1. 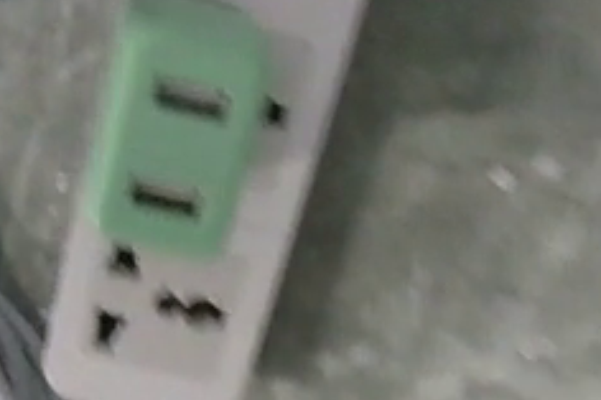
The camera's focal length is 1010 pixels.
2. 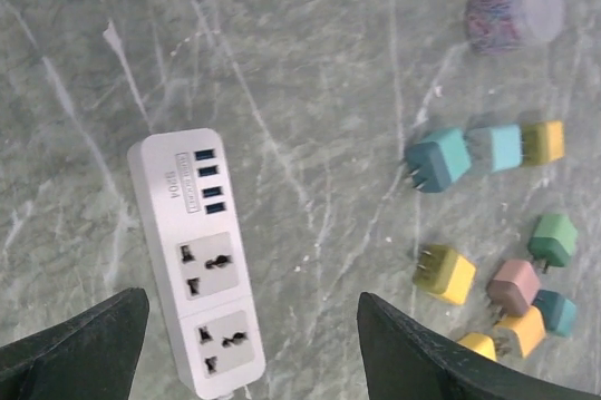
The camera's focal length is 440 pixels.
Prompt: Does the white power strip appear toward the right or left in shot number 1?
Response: left

